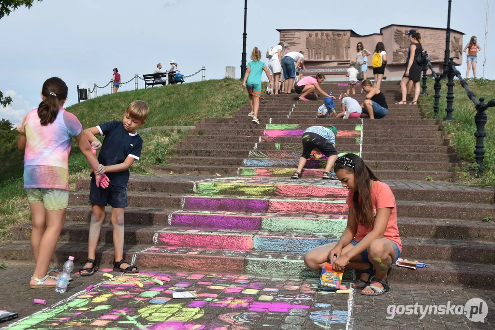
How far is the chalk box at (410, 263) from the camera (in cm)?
471.5
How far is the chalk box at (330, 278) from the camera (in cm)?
439.5
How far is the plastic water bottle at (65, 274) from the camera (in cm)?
435.9
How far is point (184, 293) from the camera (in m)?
4.254
